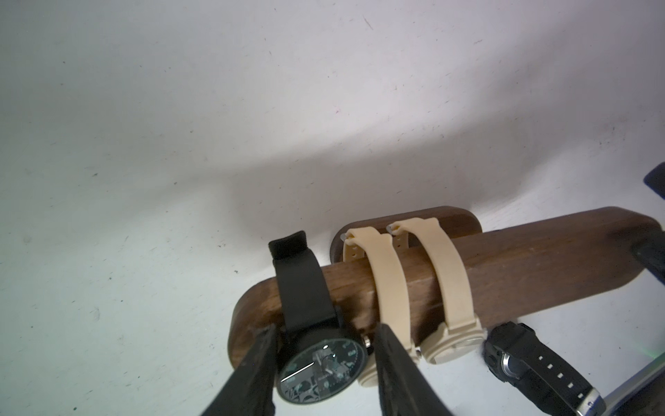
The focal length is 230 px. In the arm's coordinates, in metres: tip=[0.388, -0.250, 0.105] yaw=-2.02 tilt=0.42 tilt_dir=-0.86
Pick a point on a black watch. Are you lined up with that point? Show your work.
Black watch: pixel (320, 367)
Spot straight below the gripper: (328, 337)
Offset right in the picture ≈ -0.003 m
Offset up in the picture ≈ -0.012 m
Picture right, in the arm's axes = (cos(yaw), sin(yaw)) = (cos(-2.02), sin(-2.02)) = (-0.434, -0.901)
Picture up, in the arm's axes = (-sin(yaw), cos(yaw)) = (0.901, -0.434)
Move = offset right × picture right + offset up × picture up = -0.003 × (-0.434, -0.901) + (-0.012) × (0.901, -0.434) = (-0.010, 0.008) m
Goal = tip + move = (0.388, -0.250) + (-0.010, 0.008) = (0.378, -0.242) m
Distance to move = √((-0.010)² + 0.008²) = 0.013 m
Lined up (within 0.02 m)? 0.013 < 0.02, so yes
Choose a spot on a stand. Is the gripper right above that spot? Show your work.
Stand: pixel (503, 274)
Spot straight below the gripper: (328, 337)
Offset right in the picture ≈ 0.093 m
Offset up in the picture ≈ 0.014 m
Picture right, in the arm's axes = (cos(yaw), sin(yaw)) = (cos(-2.02), sin(-2.02)) = (-0.434, -0.901)
Picture up, in the arm's axes = (-sin(yaw), cos(yaw)) = (0.901, -0.434)
Move = offset right × picture right + offset up × picture up = 0.093 × (-0.434, -0.901) + 0.014 × (0.901, -0.434) = (-0.028, -0.090) m
Goal = tip + move = (0.388, -0.250) + (-0.028, -0.090) = (0.360, -0.340) m
Distance to move = √((-0.028)² + (-0.090)²) = 0.094 m
Lined up (within 0.02 m)? 0.094 ≥ 0.02, so no
